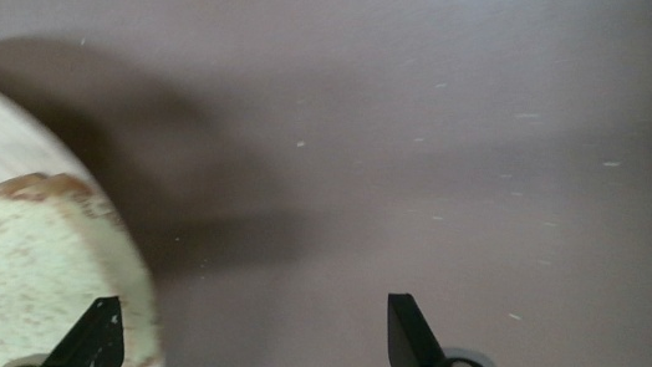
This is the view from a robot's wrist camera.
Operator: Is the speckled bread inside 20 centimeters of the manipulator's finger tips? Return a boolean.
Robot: True
